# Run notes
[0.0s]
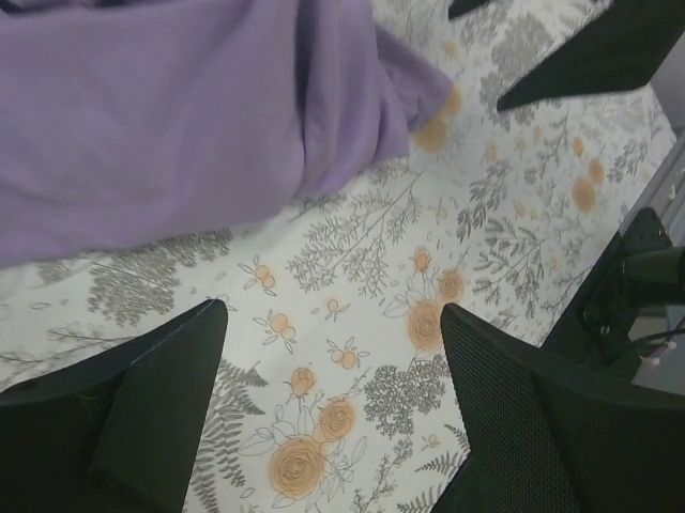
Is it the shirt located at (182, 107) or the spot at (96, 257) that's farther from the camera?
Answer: the spot at (96, 257)
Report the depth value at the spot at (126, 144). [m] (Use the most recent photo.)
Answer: 0.199 m
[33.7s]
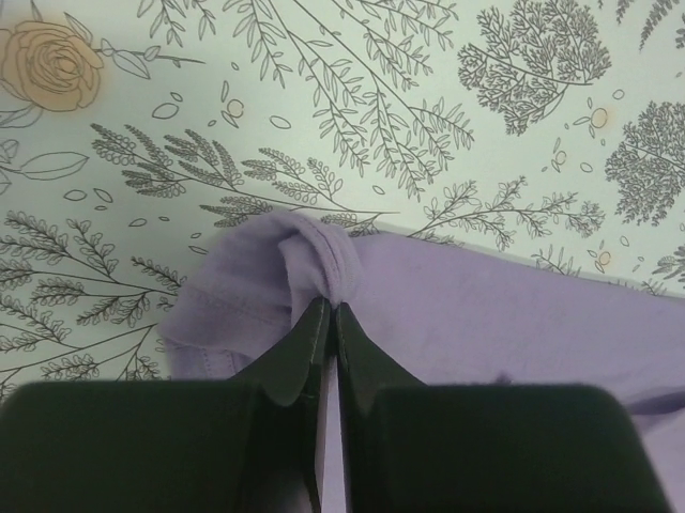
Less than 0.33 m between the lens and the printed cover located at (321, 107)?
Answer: yep
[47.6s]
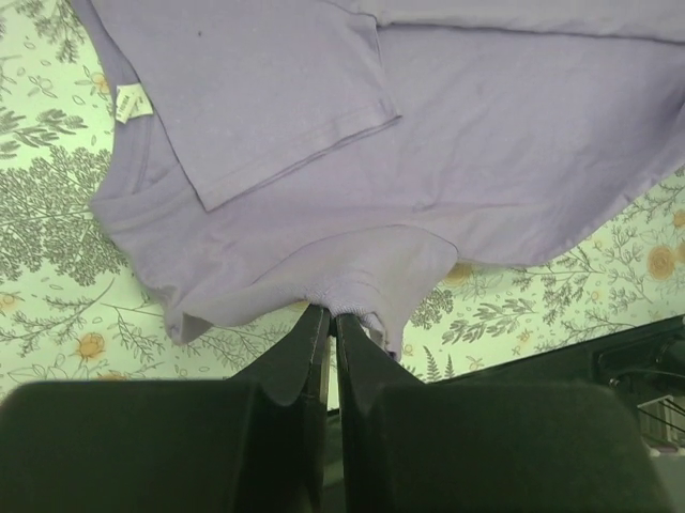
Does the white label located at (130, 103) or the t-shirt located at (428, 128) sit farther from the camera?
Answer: the t-shirt
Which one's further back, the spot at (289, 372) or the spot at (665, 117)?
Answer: the spot at (665, 117)
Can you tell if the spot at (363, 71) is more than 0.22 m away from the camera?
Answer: yep
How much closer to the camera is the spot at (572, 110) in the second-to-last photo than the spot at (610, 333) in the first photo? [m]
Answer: 0.263 m
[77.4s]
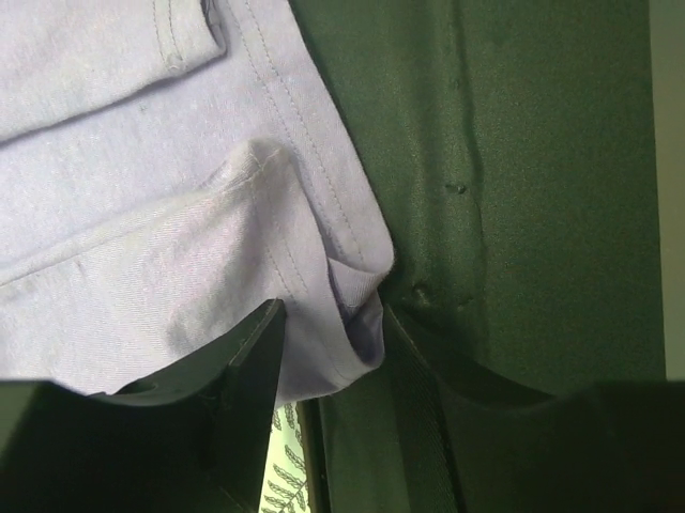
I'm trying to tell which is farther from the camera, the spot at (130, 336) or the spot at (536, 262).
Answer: the spot at (130, 336)
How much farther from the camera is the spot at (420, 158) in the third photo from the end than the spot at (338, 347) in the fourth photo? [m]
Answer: 0.026 m
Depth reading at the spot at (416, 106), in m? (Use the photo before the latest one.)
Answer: 0.385 m
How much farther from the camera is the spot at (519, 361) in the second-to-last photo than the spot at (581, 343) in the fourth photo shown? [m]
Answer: 0.288 m
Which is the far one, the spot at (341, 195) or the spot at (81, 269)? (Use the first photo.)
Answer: the spot at (341, 195)
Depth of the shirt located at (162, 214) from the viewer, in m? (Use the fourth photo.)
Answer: 0.160 m
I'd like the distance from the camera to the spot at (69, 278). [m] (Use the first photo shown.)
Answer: 0.236 m
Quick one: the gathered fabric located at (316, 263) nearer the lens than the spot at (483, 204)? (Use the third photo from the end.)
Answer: yep
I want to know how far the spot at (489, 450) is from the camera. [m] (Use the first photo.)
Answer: 0.101 m
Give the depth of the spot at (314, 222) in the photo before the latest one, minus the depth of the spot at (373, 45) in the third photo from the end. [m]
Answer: 0.209 m
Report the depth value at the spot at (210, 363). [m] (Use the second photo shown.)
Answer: 0.165 m
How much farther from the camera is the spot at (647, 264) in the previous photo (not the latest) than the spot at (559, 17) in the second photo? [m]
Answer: 0.287 m
